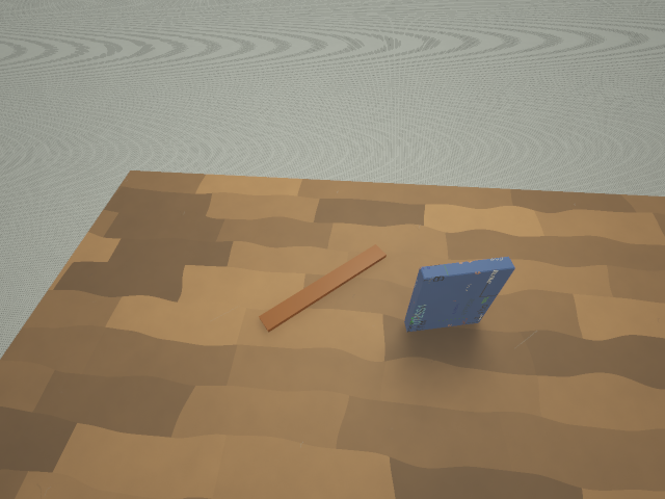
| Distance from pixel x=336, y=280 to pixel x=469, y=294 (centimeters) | 15.4 centimeters |
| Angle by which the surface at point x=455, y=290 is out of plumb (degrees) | 0° |
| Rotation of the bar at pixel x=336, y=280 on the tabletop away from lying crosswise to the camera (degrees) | 36° |
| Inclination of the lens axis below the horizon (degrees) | 53° |
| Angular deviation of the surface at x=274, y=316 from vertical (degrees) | 90° |
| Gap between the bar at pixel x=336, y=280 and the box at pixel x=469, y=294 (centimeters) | 7.9 centimeters |
